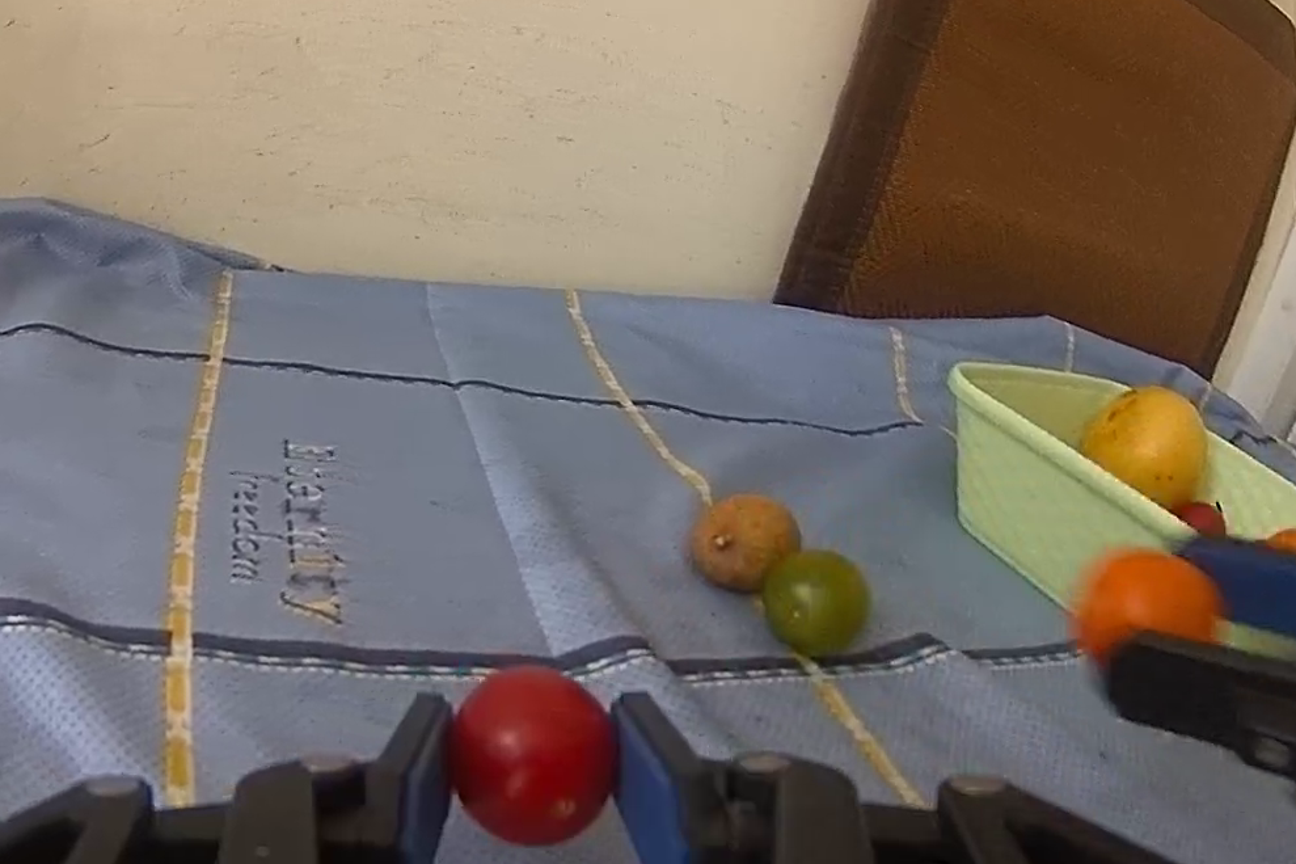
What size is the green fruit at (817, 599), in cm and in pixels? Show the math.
Real size ≈ 2.7 cm
Edge pixels: (817, 549), (817, 657)
Size in pixels = 657 - 549 = 108 px
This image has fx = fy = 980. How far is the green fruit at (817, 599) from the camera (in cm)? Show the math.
Distance = focal length * real size / size in pixels = 980 * 2.7 / 108 = 24.5 cm
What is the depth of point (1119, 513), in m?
0.27
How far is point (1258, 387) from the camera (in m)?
0.58
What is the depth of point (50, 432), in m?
0.25
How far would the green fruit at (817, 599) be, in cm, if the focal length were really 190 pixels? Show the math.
Distance = focal length * real size / size in pixels = 190 * 2.7 / 108 = 4.8 cm
